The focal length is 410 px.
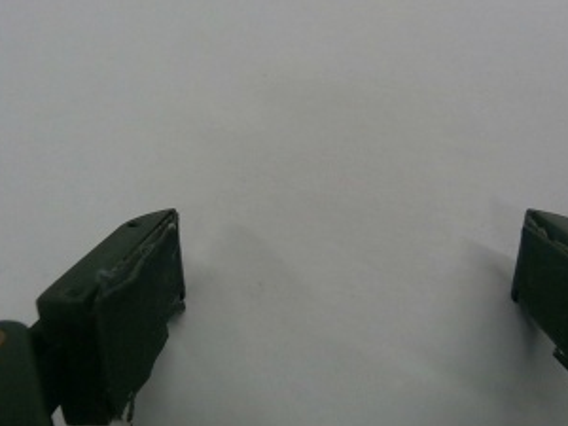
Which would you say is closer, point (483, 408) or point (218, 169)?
point (483, 408)

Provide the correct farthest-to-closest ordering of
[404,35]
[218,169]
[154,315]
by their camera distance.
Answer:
[404,35], [218,169], [154,315]

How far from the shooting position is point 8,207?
0.402ft

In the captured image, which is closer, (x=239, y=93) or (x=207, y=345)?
(x=207, y=345)

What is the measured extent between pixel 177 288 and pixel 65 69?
0.097 metres

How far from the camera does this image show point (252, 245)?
4.36 inches

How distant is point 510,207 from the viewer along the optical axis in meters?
0.111

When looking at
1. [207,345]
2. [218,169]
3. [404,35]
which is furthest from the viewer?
[404,35]

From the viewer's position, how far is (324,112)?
130 mm

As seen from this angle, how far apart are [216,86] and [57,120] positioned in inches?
2.04

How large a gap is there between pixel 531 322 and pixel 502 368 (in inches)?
0.55

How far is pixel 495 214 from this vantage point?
11.0 cm

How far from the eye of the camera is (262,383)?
0.095 meters

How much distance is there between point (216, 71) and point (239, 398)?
0.103 metres

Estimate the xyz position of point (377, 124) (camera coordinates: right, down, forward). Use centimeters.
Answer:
(2.9, -2.8, 12.7)

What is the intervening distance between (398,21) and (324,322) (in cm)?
11.4

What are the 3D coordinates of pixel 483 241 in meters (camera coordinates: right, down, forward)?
(0.054, 0.008, 0.107)

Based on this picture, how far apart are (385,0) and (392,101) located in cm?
5.2

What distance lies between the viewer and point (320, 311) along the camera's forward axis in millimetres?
101

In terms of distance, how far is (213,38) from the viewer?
150mm

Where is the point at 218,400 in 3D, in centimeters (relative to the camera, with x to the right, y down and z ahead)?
(-1.5, 4.2, 9.4)

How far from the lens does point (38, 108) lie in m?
0.140

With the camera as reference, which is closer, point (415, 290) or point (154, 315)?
point (154, 315)
